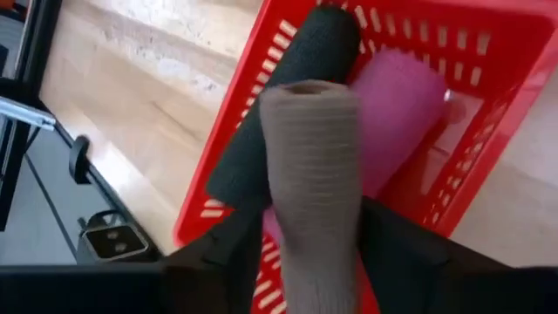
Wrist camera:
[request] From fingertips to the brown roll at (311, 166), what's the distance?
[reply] Roughly 0.033 m.
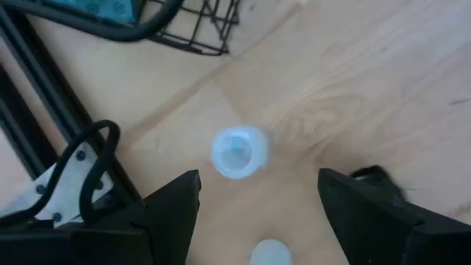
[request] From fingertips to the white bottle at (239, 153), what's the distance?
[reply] Roughly 0.043 m.
